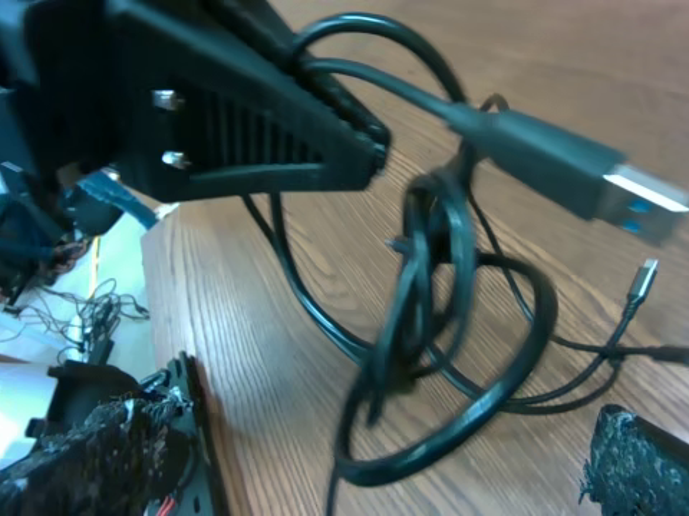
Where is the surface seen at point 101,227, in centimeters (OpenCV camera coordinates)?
(-172.5, -22.1, 344.9)

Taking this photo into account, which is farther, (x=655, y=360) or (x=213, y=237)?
(x=213, y=237)

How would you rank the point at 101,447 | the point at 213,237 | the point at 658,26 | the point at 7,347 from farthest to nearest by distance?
the point at 7,347, the point at 213,237, the point at 658,26, the point at 101,447

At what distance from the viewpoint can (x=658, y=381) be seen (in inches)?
11.62

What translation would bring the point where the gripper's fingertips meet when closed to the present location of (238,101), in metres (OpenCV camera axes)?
(-0.037, -0.078, 0.038)

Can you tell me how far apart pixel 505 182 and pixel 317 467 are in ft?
1.09

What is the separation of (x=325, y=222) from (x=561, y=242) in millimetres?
306

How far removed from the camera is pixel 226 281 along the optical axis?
658 millimetres

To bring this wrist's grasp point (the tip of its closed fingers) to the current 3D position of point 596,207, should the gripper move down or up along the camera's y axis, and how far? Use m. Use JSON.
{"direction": "up", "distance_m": 0.044}

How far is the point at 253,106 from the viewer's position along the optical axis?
0.437 ft

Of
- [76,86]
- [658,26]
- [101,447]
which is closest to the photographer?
[101,447]

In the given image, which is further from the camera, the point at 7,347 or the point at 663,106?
the point at 7,347

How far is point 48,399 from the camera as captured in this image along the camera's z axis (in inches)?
14.13

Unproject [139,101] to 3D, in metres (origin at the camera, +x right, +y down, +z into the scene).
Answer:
(-0.059, -0.045, 0.138)

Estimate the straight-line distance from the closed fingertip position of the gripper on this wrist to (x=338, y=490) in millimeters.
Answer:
326

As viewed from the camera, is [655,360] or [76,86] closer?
[76,86]

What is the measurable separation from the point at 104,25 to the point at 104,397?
339mm

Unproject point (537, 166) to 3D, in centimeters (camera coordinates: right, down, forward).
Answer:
(4.0, -1.9, 9.2)

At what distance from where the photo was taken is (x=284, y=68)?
0.14 metres

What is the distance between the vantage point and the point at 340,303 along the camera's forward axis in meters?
0.51

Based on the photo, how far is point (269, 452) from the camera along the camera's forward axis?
445mm

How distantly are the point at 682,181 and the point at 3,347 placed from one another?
346.6cm

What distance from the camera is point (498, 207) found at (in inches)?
18.22

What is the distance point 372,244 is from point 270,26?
40.0cm

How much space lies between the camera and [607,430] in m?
0.09

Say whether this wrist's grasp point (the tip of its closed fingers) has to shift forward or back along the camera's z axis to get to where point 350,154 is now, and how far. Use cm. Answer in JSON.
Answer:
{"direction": "forward", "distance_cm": 4.1}

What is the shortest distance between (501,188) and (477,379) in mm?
208
